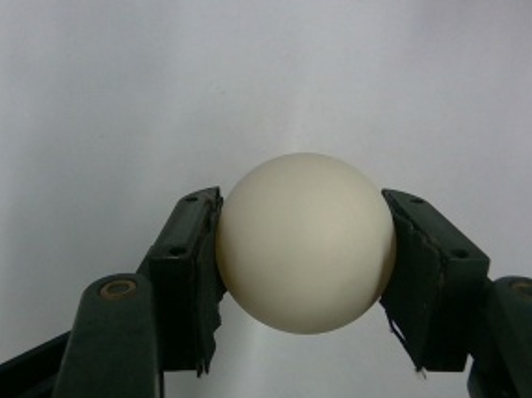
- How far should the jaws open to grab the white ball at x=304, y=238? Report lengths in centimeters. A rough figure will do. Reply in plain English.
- Measured across, the white ball at x=304, y=238 comes to 3 centimetres.
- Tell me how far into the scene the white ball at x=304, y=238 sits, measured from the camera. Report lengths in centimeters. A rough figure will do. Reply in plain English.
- From the lens, the white ball at x=304, y=238 is about 7 centimetres away.
